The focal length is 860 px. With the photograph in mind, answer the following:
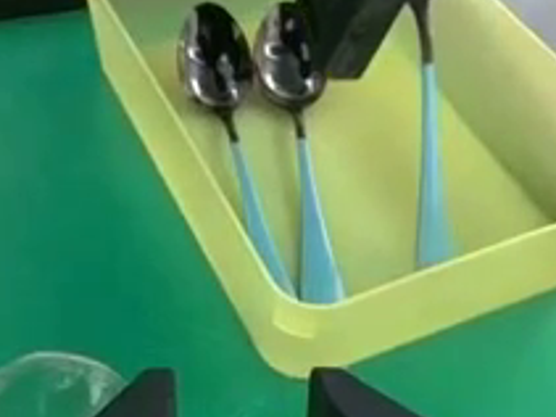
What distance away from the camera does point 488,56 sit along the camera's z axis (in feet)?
1.53

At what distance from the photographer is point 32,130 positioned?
45.2 centimetres

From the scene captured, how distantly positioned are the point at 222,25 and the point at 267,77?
37 mm

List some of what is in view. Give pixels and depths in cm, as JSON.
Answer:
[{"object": "yellow tray", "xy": [541, 233], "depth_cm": 35.7}]

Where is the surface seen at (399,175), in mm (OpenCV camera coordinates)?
(61, -16, 456)

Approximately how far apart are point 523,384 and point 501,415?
2.0 cm

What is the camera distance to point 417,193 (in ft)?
1.47

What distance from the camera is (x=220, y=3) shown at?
0.50 m

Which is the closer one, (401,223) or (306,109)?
(401,223)

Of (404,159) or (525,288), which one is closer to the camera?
(525,288)

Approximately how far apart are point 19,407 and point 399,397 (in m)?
0.16

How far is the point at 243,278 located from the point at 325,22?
108 mm

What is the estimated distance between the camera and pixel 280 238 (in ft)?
1.38

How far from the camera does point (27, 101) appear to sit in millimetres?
466

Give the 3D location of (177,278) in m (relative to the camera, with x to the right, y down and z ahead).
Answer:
(-0.047, 0.033, 0.397)

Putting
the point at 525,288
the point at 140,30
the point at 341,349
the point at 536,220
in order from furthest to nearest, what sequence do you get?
the point at 140,30 → the point at 536,220 → the point at 525,288 → the point at 341,349

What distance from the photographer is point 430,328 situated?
38.3 cm

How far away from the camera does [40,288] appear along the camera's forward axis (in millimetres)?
384
